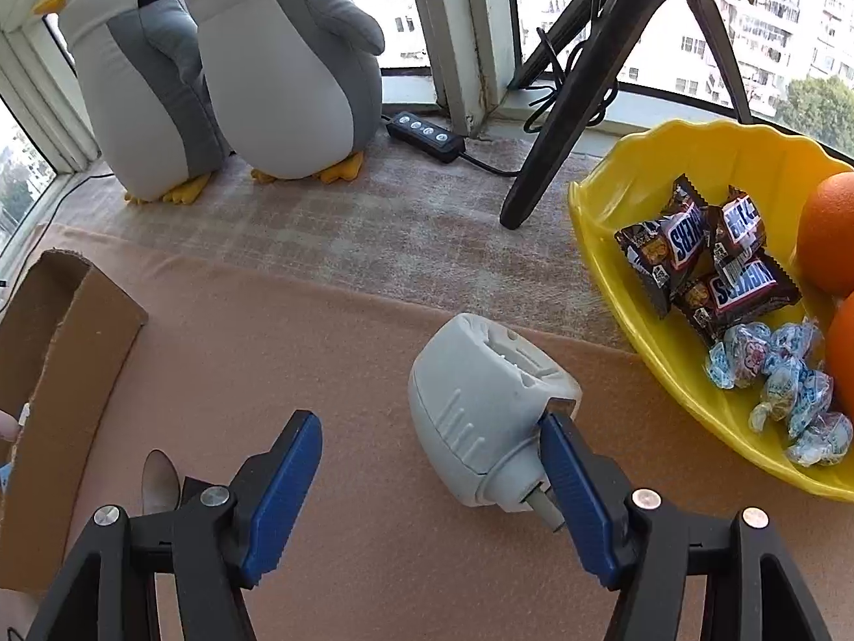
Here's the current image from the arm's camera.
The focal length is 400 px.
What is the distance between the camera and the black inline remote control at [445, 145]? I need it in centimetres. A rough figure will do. 26 centimetres.
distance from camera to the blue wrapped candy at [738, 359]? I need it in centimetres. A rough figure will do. 14 centimetres.
